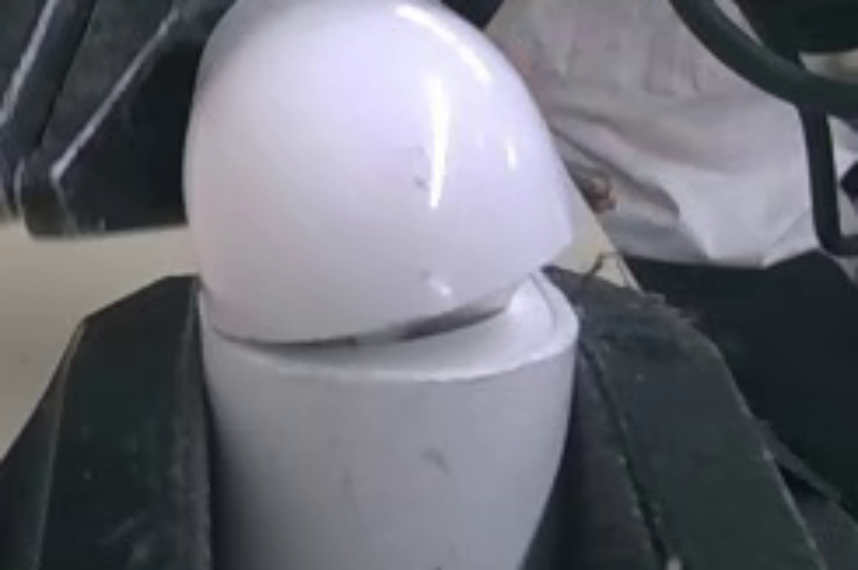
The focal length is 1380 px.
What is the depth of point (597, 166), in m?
1.010
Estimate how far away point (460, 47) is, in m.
0.080
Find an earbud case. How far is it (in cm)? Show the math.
Pixel: (383, 417)
Endpoints: (207, 391), (573, 361)
Apparent span = sqrt((573 - 207)^2 + (391 - 361)^2) = 367 px
Physical span ≈ 1.9 cm
Depth = focal length * physical span / apparent span = 1380 * 1.9 / 367 = 7.1 cm
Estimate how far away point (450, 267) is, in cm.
7.0
